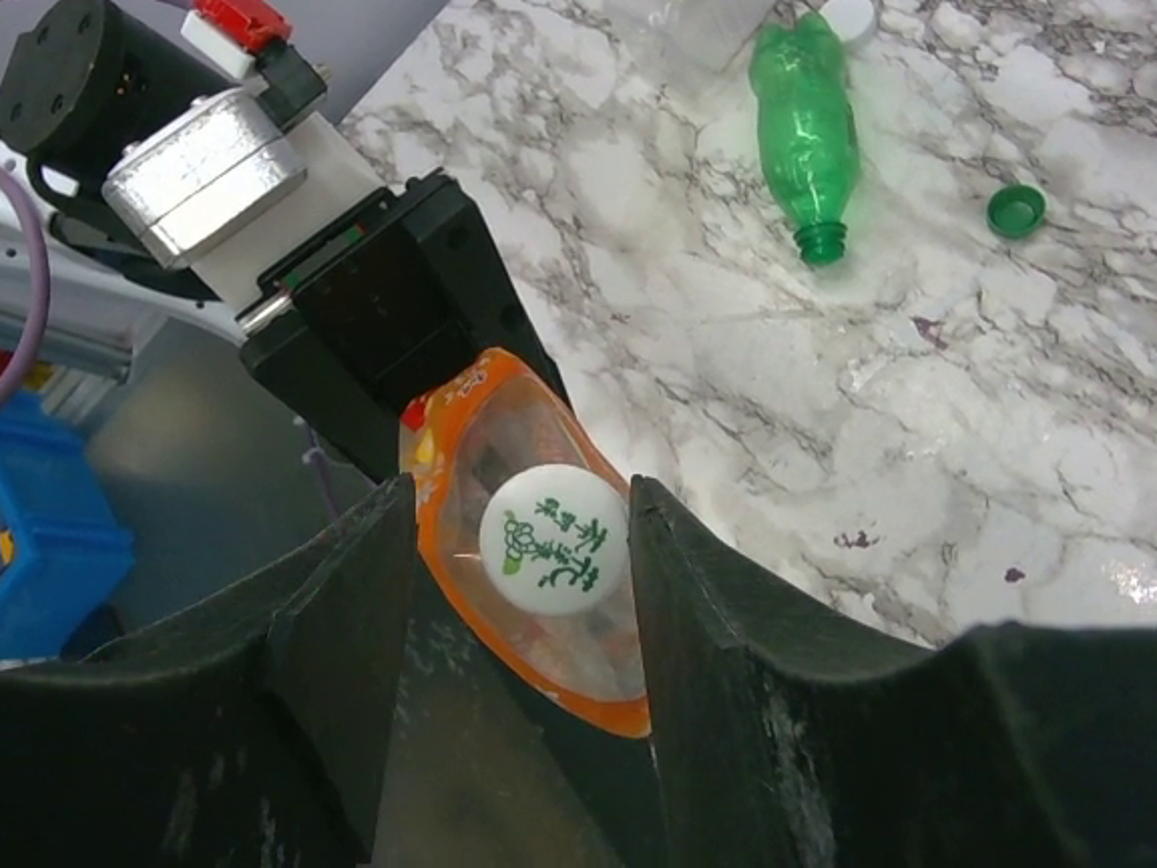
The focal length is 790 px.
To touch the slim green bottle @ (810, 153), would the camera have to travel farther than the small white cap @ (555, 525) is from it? yes
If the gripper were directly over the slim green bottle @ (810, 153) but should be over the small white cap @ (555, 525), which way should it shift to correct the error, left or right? left
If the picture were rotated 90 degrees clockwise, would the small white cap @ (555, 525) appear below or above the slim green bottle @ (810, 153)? above
